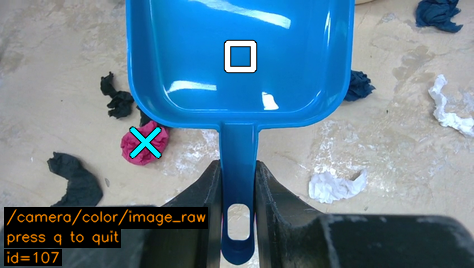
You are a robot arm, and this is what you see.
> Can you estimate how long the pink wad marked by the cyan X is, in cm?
7.1 cm
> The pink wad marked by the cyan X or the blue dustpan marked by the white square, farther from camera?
the pink wad
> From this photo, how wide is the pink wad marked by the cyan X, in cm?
4.9 cm
